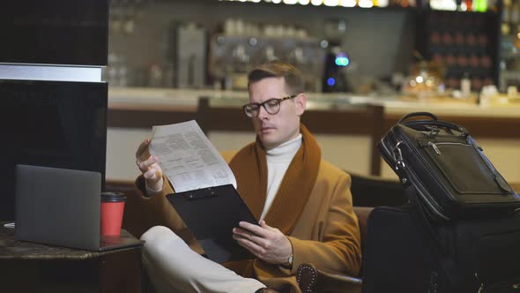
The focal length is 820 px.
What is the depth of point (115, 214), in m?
2.33
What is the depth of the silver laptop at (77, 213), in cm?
218.4
